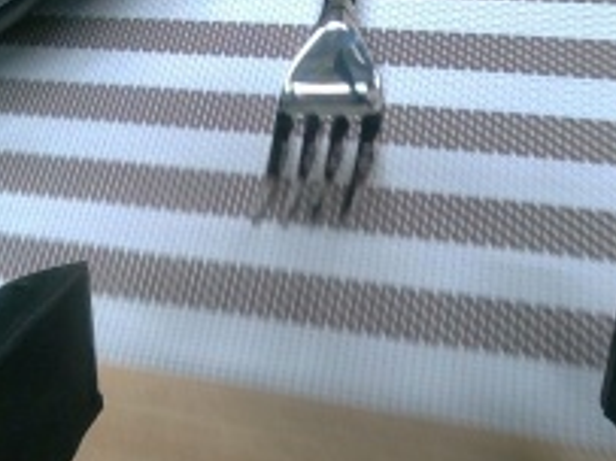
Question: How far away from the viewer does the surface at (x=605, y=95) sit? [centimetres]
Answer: 15.1 centimetres

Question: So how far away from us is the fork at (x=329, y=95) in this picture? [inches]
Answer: 6.2 inches

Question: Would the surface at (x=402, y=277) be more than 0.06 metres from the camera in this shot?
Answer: Yep

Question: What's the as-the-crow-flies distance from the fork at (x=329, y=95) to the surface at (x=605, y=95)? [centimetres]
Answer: 6.2 centimetres

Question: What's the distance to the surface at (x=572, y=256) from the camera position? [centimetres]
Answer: 13.5 centimetres

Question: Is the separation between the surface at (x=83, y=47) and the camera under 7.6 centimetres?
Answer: Nope

